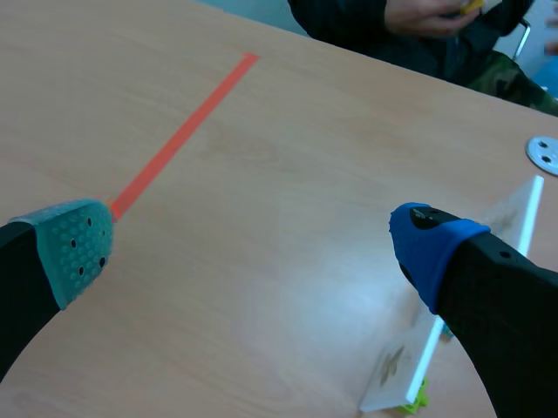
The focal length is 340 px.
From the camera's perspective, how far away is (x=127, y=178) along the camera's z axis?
0.402m

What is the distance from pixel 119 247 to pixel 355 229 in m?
0.256

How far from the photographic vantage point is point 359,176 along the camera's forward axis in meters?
0.435

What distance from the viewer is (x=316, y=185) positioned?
1.379 ft

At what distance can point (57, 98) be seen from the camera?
0.464 meters

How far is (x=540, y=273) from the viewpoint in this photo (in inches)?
2.51

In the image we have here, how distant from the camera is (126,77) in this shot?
1.641 feet

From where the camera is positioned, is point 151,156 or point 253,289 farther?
point 151,156

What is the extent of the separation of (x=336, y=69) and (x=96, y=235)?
52.7cm

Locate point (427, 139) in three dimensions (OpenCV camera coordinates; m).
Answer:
(0.203, -0.096, 0.481)

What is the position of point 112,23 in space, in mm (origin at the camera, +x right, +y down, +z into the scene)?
(-290, -311, 569)

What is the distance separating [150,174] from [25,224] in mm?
344

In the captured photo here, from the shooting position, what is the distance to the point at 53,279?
87 mm

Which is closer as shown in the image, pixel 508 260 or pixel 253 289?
pixel 508 260

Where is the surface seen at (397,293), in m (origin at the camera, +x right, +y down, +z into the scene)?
(0.117, 0.089, 0.353)

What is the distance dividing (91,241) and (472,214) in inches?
16.84

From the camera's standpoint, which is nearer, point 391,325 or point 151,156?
point 391,325

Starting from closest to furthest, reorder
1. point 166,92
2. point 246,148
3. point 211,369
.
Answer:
1. point 211,369
2. point 246,148
3. point 166,92

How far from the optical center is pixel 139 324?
1.034 feet

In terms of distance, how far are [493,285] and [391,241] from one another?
1.061ft

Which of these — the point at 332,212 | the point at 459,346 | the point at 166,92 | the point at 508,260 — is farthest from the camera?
the point at 166,92

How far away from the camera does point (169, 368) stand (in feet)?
0.974

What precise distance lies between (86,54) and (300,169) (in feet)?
1.266
